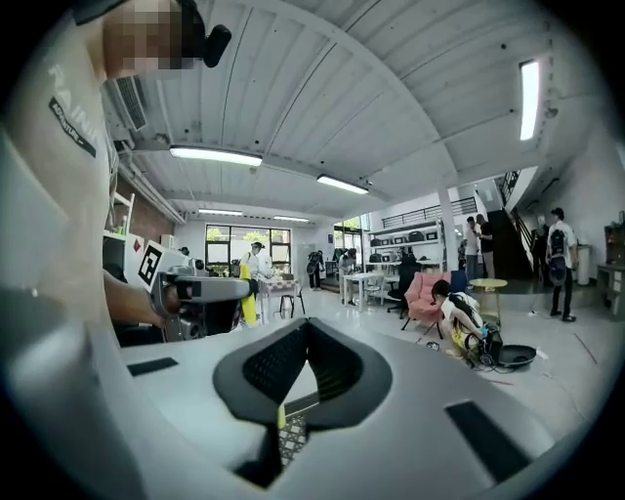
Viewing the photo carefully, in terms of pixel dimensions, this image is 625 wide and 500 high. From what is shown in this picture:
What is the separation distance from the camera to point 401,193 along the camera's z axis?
347.4cm

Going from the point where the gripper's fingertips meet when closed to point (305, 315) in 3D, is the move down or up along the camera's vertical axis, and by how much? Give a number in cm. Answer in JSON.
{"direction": "down", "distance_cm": 139.1}

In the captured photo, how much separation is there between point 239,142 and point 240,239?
154.91 inches

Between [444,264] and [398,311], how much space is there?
140.5 centimetres

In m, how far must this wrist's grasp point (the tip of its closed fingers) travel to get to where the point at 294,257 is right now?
5.284

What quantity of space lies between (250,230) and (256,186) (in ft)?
8.174

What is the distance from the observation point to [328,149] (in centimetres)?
208.9

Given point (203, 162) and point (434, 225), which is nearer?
point (203, 162)

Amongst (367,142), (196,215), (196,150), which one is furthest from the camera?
(196,215)

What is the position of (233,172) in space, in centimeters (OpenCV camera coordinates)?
(-151.4, -147.1, 251.7)

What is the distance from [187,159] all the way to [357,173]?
3.199 m

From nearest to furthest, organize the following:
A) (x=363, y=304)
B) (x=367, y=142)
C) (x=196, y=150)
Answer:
1. (x=196, y=150)
2. (x=367, y=142)
3. (x=363, y=304)

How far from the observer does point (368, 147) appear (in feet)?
6.497

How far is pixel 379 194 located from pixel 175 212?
5.619 metres

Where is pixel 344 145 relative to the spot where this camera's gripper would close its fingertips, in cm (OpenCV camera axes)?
(51.8, -161.6, 187.6)

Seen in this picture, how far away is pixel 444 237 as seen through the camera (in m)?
2.538

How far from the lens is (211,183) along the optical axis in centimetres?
278.3

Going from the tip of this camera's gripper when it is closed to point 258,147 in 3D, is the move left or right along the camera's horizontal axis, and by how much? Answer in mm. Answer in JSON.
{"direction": "left", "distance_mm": 811}

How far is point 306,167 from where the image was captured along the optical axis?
2.481m

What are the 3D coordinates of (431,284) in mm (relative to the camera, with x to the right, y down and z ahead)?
(2025, 632, 2044)

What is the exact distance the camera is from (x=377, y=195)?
3524mm

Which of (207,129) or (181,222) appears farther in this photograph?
(181,222)

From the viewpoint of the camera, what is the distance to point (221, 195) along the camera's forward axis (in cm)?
339.7

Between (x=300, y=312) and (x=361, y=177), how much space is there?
319.1cm

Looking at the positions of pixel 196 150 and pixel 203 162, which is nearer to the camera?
pixel 196 150

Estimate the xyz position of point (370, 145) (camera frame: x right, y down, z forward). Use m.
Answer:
(0.918, -1.579, 1.916)

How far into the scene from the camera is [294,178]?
9.555 feet
